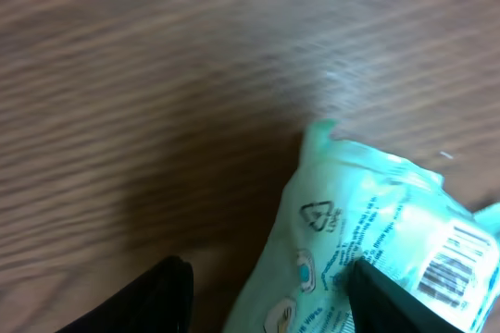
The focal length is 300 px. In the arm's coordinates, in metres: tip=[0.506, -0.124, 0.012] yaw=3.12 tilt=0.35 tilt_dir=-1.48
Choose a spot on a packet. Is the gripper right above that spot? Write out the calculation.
Packet: pixel (378, 230)
Where the gripper would land: (265, 273)
Offset right in the image: about 0.033 m
Offset up in the image: about 0.016 m
Image right, in the arm's axes = (cos(yaw), sin(yaw)) = (cos(3.12), sin(3.12)) = (-1.000, 0.022)
Image up, in the arm's axes = (-sin(yaw), cos(yaw)) = (-0.022, -1.000)
Move = offset right * image right + offset up * image up = 0.033 * (-1.000, 0.022) + 0.016 * (-0.022, -1.000) = (-0.033, -0.015) m
New position = tip + move = (0.506, -0.124) + (-0.033, -0.015) = (0.473, -0.139) m
Distance to move = sqrt((-0.033)^2 + (-0.015)^2) = 0.036 m
Lined up (within 0.02 m)? 0.036 >= 0.02, so no
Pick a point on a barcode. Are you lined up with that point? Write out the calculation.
Barcode: pixel (443, 272)
Where the gripper would land: (265, 273)
Offset right in the image: about 0.053 m
Offset up in the image: about 0.003 m
Image right, in the arm's axes = (cos(yaw), sin(yaw)) = (cos(3.12), sin(3.12)) = (-1.000, 0.022)
Image up, in the arm's axes = (-sin(yaw), cos(yaw)) = (-0.022, -1.000)
Move = offset right * image right + offset up * image up = 0.053 * (-1.000, 0.022) + 0.003 * (-0.022, -1.000) = (-0.053, -0.002) m
New position = tip + move = (0.506, -0.124) + (-0.053, -0.002) = (0.453, -0.126) m
Distance to move = sqrt((-0.053)^2 + (-0.002)^2) = 0.053 m
Lined up (within 0.02 m)? 0.053 >= 0.02, so no
